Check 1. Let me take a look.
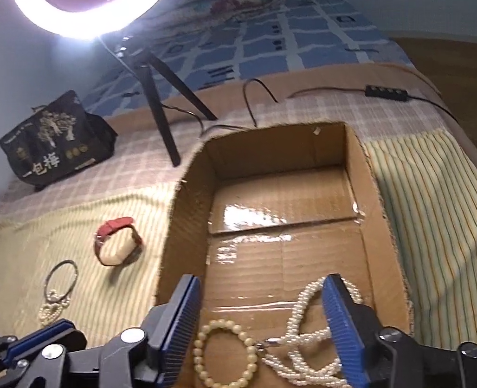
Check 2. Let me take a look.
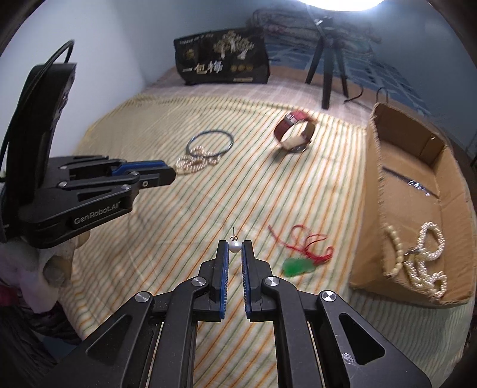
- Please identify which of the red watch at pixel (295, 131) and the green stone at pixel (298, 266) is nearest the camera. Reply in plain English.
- The closer one is the green stone.
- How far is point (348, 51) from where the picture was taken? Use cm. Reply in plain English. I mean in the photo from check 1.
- I'd say 56.8 cm.
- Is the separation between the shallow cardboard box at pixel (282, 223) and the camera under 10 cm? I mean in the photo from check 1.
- no
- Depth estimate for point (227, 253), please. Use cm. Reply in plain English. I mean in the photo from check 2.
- Looks like 10.5 cm.
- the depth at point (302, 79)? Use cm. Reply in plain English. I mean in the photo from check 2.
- 37.9 cm or so.
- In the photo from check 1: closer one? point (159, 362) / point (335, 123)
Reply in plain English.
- Point (159, 362) is in front.
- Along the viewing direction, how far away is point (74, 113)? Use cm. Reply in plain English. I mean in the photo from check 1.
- 42.9 cm or so.
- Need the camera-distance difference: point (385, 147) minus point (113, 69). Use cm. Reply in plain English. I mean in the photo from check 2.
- Close to -14.1 cm.
